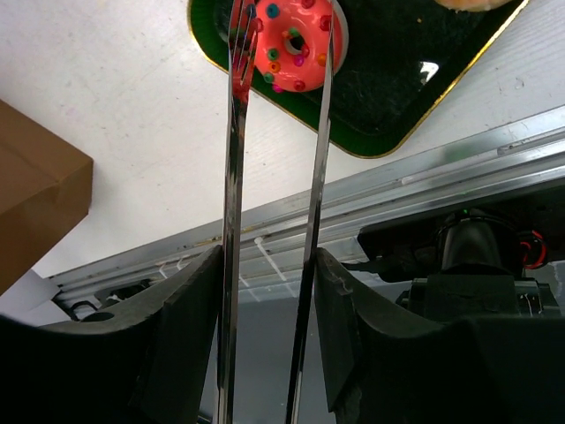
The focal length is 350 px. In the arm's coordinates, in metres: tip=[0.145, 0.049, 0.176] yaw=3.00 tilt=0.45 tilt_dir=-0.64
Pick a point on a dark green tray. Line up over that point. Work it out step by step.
Dark green tray: at (381, 96)
Where the gripper would land: (359, 116)
Gap right in the picture ~ 0.014 m
Gap up in the picture ~ 0.018 m
Picture right, in the arm's axes = (cos(yaw), sin(yaw)) = (cos(3.00), sin(3.00)) = (-0.990, 0.141)
Picture up, in the arm's axes = (-sin(yaw), cos(yaw)) = (-0.141, -0.990)
Move = gap right * picture right + gap up * picture up = 0.014 * (-0.990, 0.141) + 0.018 * (-0.141, -0.990) = (-0.016, -0.016) m
Goal = tip + move = (0.145, 0.049) + (-0.016, -0.016) = (0.129, 0.033) m
Length of the move = sqrt((-0.016)**2 + (-0.016)**2) = 0.023 m
Already lined up (within 0.02 m)? 0.023 >= 0.02, so no
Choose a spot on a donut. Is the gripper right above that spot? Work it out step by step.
Donut: at (293, 26)
Where the gripper would land: (359, 116)
Gap right in the picture ~ -0.044 m
Gap up in the picture ~ 0.063 m
Picture right, in the arm's axes = (cos(yaw), sin(yaw)) = (cos(3.00), sin(3.00)) = (-0.990, 0.141)
Picture up, in the arm's axes = (-sin(yaw), cos(yaw)) = (-0.141, -0.990)
Move = gap right * picture right + gap up * picture up = -0.044 * (-0.990, 0.141) + 0.063 * (-0.141, -0.990) = (0.035, -0.069) m
Goal = tip + move = (0.145, 0.049) + (0.035, -0.069) = (0.180, -0.020) m
Length of the move = sqrt(0.035**2 + (-0.069)**2) = 0.077 m
Lined up (within 0.02 m)? 0.077 >= 0.02, so no
